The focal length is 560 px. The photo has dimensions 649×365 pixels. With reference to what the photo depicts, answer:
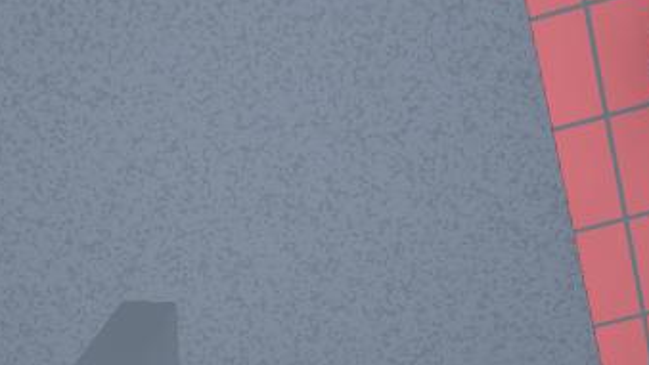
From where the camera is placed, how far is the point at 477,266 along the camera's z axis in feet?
0.78

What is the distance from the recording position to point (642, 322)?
240 millimetres

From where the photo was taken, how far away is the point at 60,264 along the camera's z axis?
0.809ft

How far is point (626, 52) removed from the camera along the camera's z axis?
21.0cm

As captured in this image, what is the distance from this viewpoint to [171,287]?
0.25m

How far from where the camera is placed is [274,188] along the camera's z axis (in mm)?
233

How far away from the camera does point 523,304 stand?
24.2 centimetres
